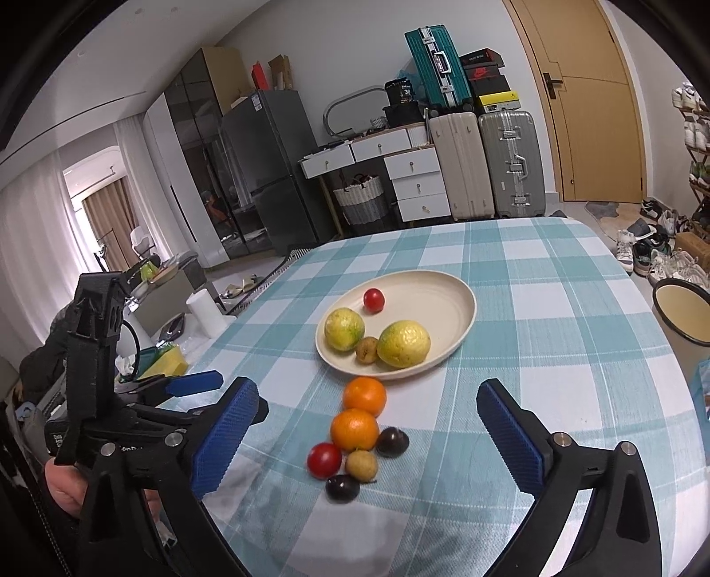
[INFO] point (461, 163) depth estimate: 158.5 centimetres.
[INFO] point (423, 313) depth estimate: 36.6 centimetres.
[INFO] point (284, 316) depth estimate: 49.0 centimetres.
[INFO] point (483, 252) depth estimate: 46.5 centimetres.
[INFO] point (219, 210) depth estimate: 283.5 centimetres.
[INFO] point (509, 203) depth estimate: 159.9 centimetres.
